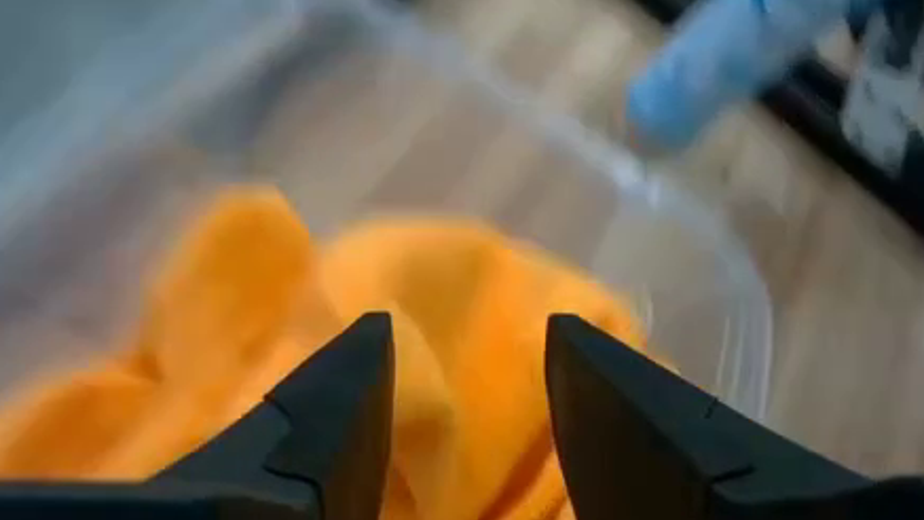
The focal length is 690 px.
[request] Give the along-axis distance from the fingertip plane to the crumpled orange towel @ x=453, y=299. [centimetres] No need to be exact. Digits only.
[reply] 8
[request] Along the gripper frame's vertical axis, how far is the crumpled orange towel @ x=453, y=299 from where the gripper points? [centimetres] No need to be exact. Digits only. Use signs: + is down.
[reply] 3
